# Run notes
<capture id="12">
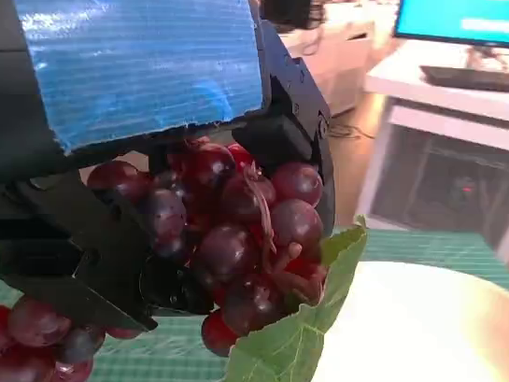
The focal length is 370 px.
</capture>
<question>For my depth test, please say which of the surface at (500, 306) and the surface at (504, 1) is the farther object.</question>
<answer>The surface at (504, 1)</answer>
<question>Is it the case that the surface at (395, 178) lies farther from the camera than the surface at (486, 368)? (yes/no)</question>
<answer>Yes</answer>
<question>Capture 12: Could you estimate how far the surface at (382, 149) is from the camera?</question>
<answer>Approximately 1512 mm</answer>
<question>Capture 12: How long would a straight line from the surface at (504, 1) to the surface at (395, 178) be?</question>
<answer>Approximately 765 mm</answer>
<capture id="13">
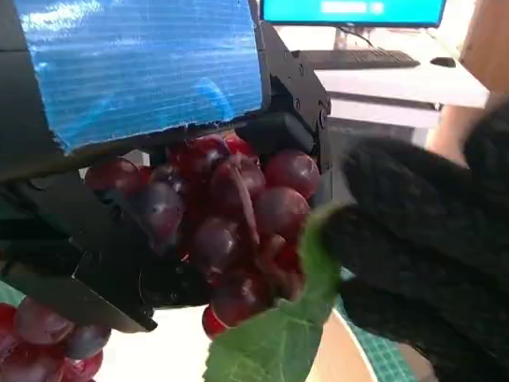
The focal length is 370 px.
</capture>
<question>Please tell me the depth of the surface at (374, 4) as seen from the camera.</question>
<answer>Approximately 1112 mm</answer>
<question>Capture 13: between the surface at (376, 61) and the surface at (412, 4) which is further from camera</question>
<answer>The surface at (376, 61)</answer>
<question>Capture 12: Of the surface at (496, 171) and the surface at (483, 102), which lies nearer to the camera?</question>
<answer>The surface at (483, 102)</answer>
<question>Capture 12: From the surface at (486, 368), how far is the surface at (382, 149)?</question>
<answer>Approximately 1291 mm</answer>
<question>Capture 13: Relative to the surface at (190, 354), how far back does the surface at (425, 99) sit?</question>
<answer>Approximately 782 mm</answer>
